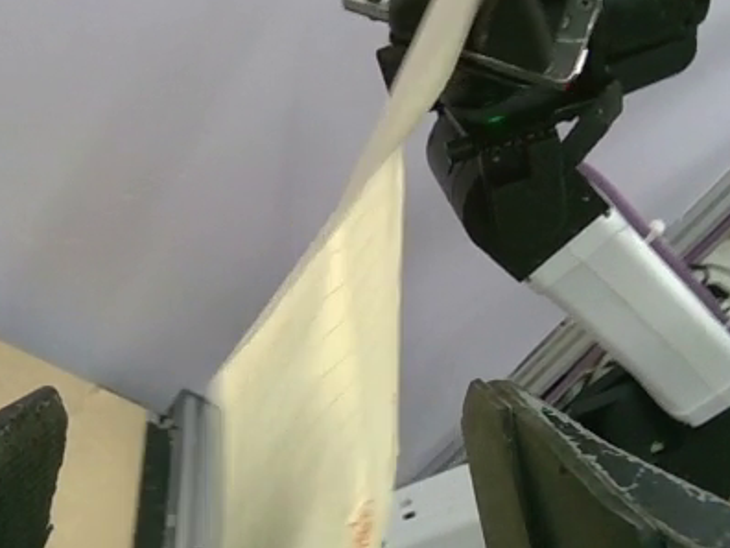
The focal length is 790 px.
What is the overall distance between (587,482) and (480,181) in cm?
29.2

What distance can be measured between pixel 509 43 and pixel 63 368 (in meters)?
0.663

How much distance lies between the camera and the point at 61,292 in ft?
2.427

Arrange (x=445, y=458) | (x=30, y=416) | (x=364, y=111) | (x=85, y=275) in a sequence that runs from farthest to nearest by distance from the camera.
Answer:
(x=445, y=458), (x=85, y=275), (x=364, y=111), (x=30, y=416)

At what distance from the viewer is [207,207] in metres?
0.714

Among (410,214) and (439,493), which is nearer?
(439,493)

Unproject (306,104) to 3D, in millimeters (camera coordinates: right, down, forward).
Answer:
(-50, -145, 675)

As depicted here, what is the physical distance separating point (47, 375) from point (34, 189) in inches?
6.88

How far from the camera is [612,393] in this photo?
536 mm

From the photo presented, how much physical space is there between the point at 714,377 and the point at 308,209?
0.384 meters

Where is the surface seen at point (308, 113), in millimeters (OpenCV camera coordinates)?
(-49, -138, 679)

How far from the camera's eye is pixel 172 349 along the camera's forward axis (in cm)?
79.8

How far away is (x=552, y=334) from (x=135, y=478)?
17.29 inches

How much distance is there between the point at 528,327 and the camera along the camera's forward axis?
83.8cm

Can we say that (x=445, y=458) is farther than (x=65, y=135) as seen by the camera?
Yes

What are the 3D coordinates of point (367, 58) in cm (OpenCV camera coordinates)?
(0.2, -18.0, 66.1)

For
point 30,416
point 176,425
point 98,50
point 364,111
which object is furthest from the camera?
point 176,425

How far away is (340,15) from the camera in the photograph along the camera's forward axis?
2.094 feet

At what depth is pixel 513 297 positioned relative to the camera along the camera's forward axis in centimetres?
81.5

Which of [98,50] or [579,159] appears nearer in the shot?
[579,159]

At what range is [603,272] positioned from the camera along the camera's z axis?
0.422 metres

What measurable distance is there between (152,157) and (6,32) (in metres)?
0.152

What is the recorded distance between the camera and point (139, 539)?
65.2 cm
